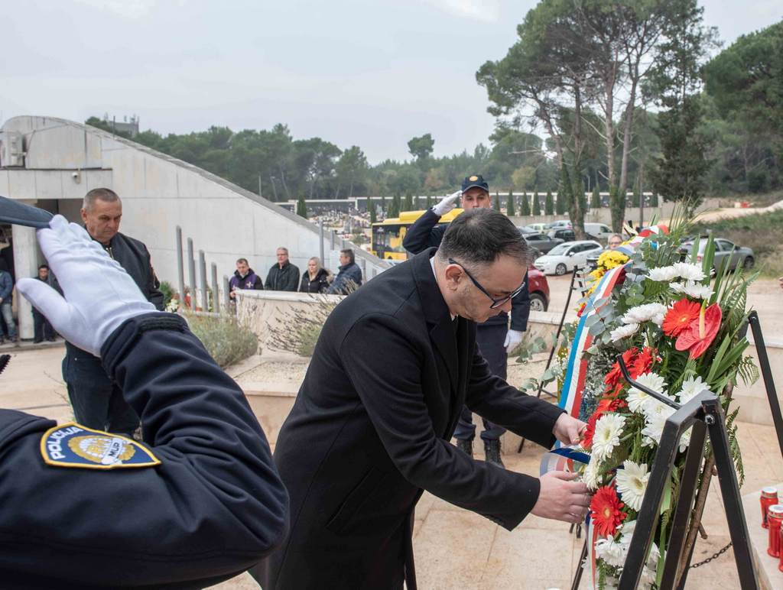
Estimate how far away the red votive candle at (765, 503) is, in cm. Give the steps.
Opposite edges: (764, 488), (766, 527)
Actual span: about 16.6 cm
Span in the image = sqrt((766 - 764)^2 + (527 - 488)^2) = 39 px
Focal length: about 730 px
Distance from the camera = focal length * actual span / span in the image = 730 * 16.6 / 39 = 310.7 cm
